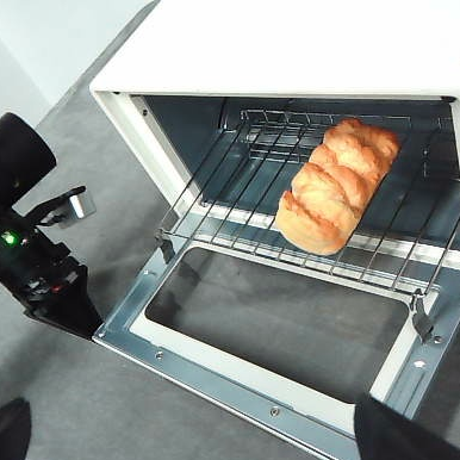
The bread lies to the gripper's right.
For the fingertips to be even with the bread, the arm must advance 0.261 m.
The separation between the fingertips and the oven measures 0.358 m.
